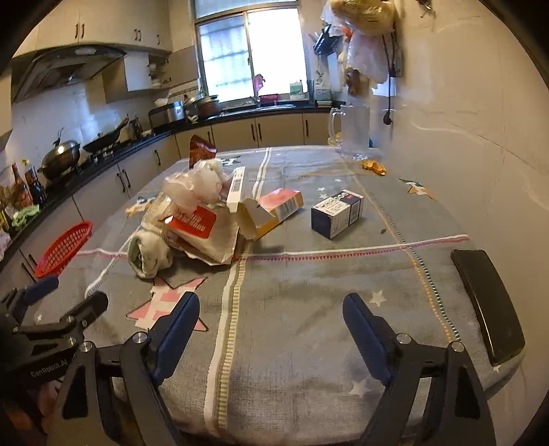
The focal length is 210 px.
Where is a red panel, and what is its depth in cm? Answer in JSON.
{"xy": [202, 226], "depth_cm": 23.5}
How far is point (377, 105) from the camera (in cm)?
74.1
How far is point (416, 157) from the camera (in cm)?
52.4
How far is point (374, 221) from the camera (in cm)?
28.0
